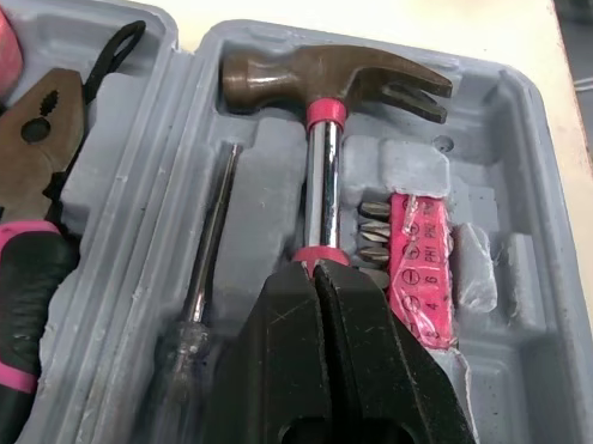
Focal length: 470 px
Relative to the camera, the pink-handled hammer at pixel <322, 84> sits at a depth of 6 inches.
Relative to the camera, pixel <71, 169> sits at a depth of 5 inches.
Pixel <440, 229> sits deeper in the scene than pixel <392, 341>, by 3 inches.
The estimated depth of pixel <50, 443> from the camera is 4 inches.
